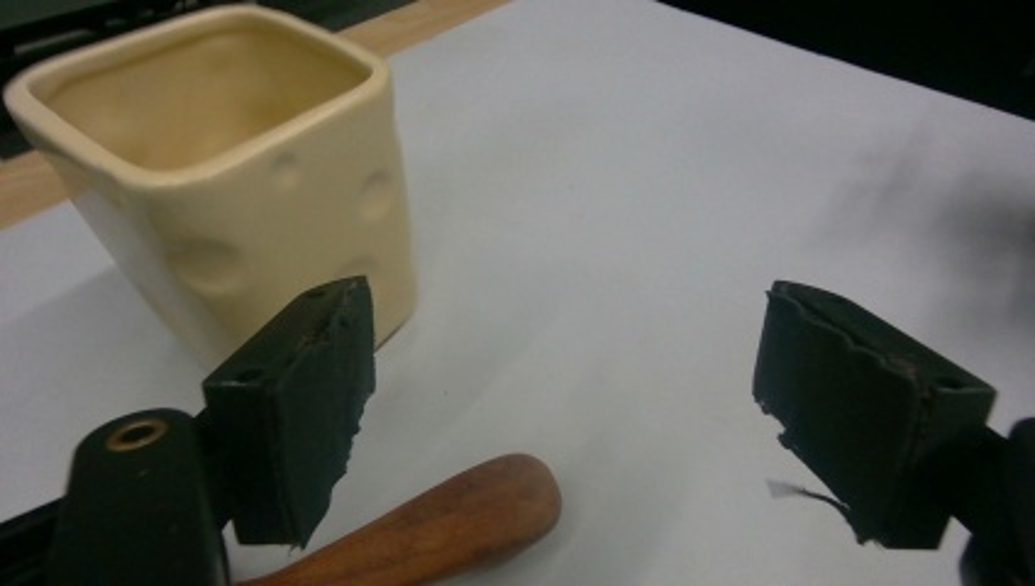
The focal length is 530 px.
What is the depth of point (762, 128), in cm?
36.0
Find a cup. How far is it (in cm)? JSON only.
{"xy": [211, 125], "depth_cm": 19.4}
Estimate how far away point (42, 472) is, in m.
0.185
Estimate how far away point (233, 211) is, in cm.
13.1
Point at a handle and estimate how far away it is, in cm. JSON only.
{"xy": [484, 516], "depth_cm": 16.5}
